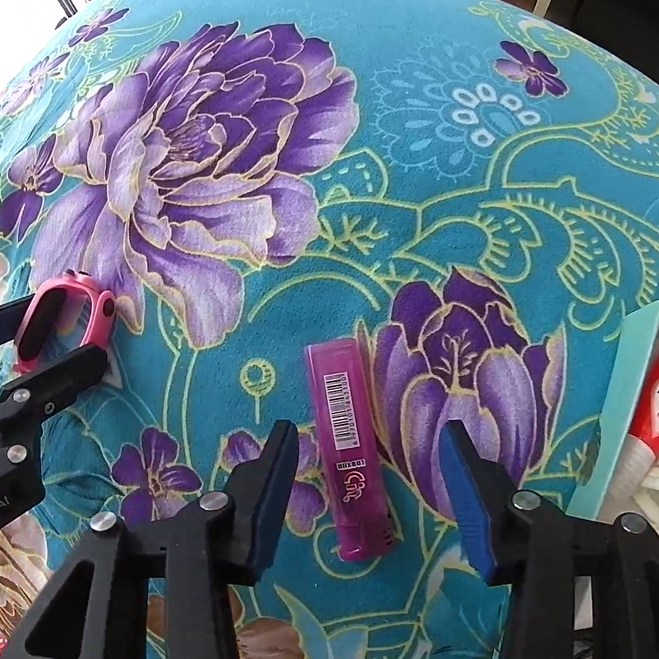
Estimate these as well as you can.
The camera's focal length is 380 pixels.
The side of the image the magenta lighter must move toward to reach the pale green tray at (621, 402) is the right.
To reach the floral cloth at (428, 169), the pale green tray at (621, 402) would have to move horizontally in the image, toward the left.
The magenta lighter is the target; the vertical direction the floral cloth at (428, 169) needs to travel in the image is down.
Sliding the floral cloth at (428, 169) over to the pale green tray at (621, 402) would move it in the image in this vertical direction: down.
